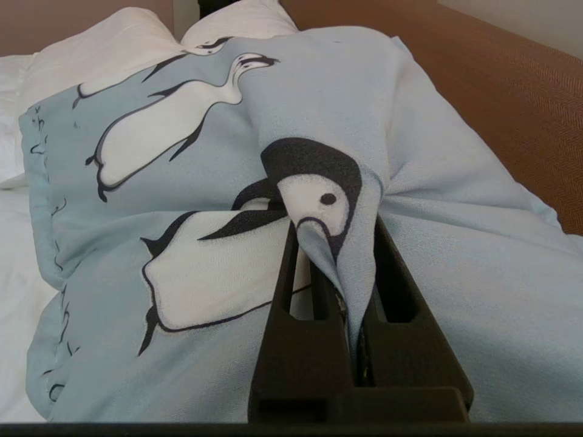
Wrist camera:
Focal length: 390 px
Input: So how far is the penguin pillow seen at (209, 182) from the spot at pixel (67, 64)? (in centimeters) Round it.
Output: 120 centimetres
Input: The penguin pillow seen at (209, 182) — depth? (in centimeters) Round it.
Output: 16 centimetres
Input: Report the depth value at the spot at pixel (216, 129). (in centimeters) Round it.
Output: 17 centimetres
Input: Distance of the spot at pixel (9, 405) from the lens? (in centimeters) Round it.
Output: 55 centimetres
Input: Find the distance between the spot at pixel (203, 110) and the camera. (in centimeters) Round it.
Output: 19 centimetres
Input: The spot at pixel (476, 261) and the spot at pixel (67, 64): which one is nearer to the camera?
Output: the spot at pixel (476, 261)
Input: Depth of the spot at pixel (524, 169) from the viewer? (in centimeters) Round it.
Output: 47 centimetres
